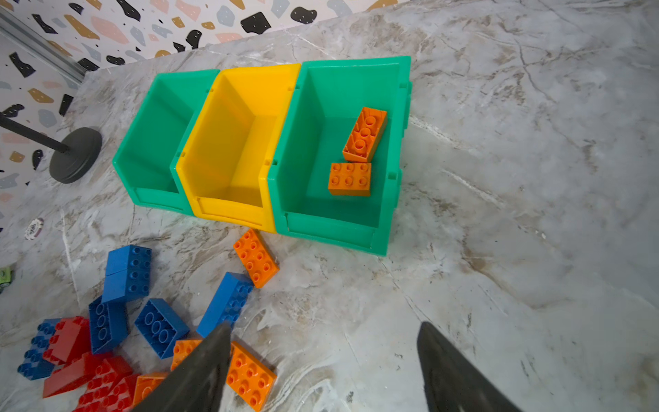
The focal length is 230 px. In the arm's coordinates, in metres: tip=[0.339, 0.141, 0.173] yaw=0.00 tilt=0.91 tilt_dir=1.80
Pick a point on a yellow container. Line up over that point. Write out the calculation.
Yellow container: pixel (225, 159)
Spot straight below the gripper: (368, 322)
Error right in the image ≈ -0.183 m
Error up in the image ≈ 0.191 m
Image right, in the arm's axes = (cos(yaw), sin(yaw)) = (cos(0.00), sin(0.00)) = (1.000, 0.000)
Image up, in the arm's axes = (-sin(yaw), cos(yaw)) = (0.000, 1.000)
Move = error right × image right + error up × image up = -0.183 × (1.000, 0.000) + 0.191 × (0.000, 1.000) = (-0.183, 0.191) m
New position = tip + move = (0.339, 0.141) + (-0.183, 0.191) = (0.156, 0.332) m
Length of the move = √((-0.183)² + 0.191²) = 0.265 m
Lined up before the move (within 0.02 m)? 0.265 ≥ 0.02, so no
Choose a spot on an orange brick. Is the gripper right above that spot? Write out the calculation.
Orange brick: pixel (369, 127)
Spot straight below the gripper: (368, 322)
Error right in the image ≈ 0.018 m
Error up in the image ≈ 0.200 m
Image right, in the arm's axes = (cos(yaw), sin(yaw)) = (cos(0.00), sin(0.00)) = (1.000, 0.000)
Image up, in the arm's axes = (-sin(yaw), cos(yaw)) = (0.000, 1.000)
Move = error right × image right + error up × image up = 0.018 × (1.000, 0.000) + 0.200 × (0.000, 1.000) = (0.018, 0.200) m
New position = tip + move = (0.339, 0.141) + (0.018, 0.200) = (0.357, 0.341) m
Length of the move = √(0.018² + 0.200²) = 0.201 m
Lined up (within 0.02 m)? 0.201 ≥ 0.02, so no
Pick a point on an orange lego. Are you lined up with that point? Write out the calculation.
Orange lego: pixel (250, 378)
Spot straight below the gripper: (368, 322)
Error right in the image ≈ -0.123 m
Error up in the image ≈ -0.051 m
Image right, in the arm's axes = (cos(yaw), sin(yaw)) = (cos(0.00), sin(0.00)) = (1.000, 0.000)
Image up, in the arm's axes = (-sin(yaw), cos(yaw)) = (0.000, 1.000)
Move = error right × image right + error up × image up = -0.123 × (1.000, 0.000) + (-0.051) × (0.000, 1.000) = (-0.123, -0.051) m
New position = tip + move = (0.339, 0.141) + (-0.123, -0.051) = (0.216, 0.090) m
Length of the move = √((-0.123)² + (-0.051)²) = 0.133 m
Lined up (within 0.02 m)? 0.133 ≥ 0.02, so no
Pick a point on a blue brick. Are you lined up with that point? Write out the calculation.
Blue brick: pixel (161, 327)
Spot straight below the gripper: (368, 322)
Error right in the image ≈ -0.245 m
Error up in the image ≈ -0.009 m
Image right, in the arm's axes = (cos(yaw), sin(yaw)) = (cos(0.00), sin(0.00)) = (1.000, 0.000)
Image up, in the arm's axes = (-sin(yaw), cos(yaw)) = (0.000, 1.000)
Move = error right × image right + error up × image up = -0.245 × (1.000, 0.000) + (-0.009) × (0.000, 1.000) = (-0.245, -0.009) m
New position = tip + move = (0.339, 0.141) + (-0.245, -0.009) = (0.094, 0.132) m
Length of the move = √((-0.245)² + (-0.009)²) = 0.245 m
Lined up (within 0.02 m)? 0.245 ≥ 0.02, so no
